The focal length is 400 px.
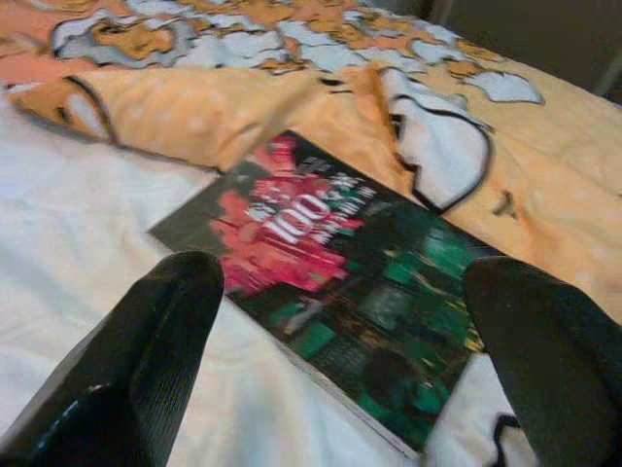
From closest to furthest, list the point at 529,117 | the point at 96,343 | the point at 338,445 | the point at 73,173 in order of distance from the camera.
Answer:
the point at 96,343, the point at 338,445, the point at 73,173, the point at 529,117

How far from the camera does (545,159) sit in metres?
0.33

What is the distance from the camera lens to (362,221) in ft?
0.89

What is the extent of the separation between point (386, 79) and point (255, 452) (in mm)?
316

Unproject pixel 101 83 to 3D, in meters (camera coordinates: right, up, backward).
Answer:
(-0.169, 0.118, -0.310)

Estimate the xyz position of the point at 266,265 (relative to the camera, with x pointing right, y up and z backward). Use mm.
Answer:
(-30, -20, -243)

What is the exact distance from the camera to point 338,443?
18.7 centimetres

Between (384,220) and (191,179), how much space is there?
15.1 cm

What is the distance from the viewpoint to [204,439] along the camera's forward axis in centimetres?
17.6

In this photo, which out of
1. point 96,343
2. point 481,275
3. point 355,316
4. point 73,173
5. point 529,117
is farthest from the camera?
point 529,117

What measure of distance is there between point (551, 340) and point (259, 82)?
326 mm

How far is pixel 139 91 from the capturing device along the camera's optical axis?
0.31 meters

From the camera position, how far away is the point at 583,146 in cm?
46.7

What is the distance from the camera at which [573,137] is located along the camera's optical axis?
19.00 inches

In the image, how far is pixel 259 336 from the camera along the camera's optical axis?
0.702 feet

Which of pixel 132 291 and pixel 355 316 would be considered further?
pixel 355 316

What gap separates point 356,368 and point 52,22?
1.842ft

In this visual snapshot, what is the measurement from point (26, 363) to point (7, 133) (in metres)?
0.23

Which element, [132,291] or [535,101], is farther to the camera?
[535,101]

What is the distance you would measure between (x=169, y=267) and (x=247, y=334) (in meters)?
0.14

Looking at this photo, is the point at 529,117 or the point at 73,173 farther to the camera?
the point at 529,117

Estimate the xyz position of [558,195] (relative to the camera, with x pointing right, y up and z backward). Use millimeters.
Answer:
(184, 29, -300)

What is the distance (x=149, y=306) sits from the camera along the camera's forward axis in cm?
6.7
